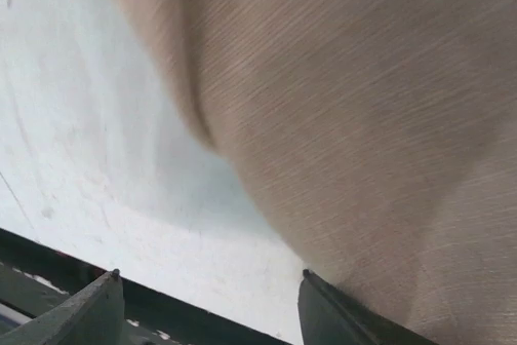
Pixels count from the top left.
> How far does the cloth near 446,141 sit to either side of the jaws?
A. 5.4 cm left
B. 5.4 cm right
B
